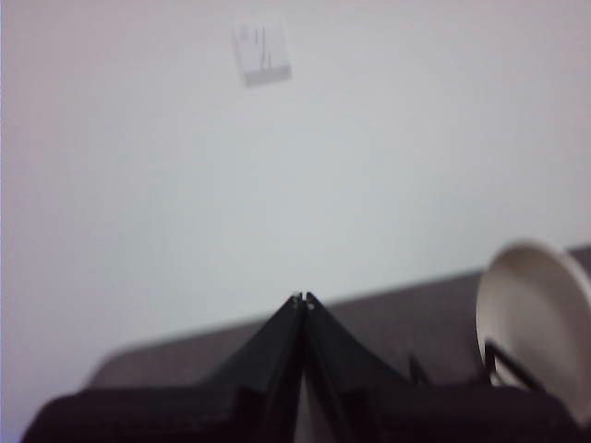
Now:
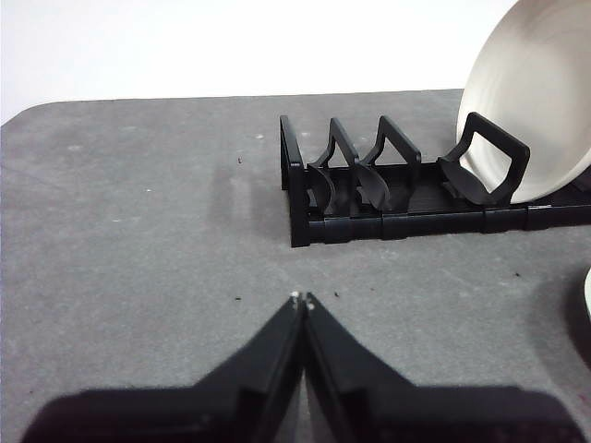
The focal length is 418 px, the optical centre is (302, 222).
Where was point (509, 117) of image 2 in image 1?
[521, 343]
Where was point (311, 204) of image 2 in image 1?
out of view
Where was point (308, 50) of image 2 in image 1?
[334, 265]
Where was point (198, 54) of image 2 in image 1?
[243, 286]
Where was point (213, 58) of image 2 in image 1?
[256, 286]
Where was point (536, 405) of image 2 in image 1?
on the gripper
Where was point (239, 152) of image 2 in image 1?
hidden
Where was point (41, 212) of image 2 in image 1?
out of view
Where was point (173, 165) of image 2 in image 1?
hidden
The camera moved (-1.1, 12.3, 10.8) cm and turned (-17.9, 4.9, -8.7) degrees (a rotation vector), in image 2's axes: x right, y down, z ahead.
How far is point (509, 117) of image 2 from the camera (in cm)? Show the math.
Same point in image 1: (521, 343)
Lens distortion: small
Without the rotation = (521, 343) rotated by (17.9, -4.9, 8.7) degrees = (459, 234)
Parallax in y = 234 - 117 = 117 px
Pixels from centre = 234 - 222 = 12 px
Depth = (focal length * move down - pixels from centre * move ahead) / parallax = (418 * 12.3 - 12 * 10.8) / 117 = (5141.4 - 129.6) / 117 = 5011.8 / 117 = 42.8 cm
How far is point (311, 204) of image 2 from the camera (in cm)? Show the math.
Same point in image 1: out of view, so can't triangulate
Depth by eye: about 39.7 cm
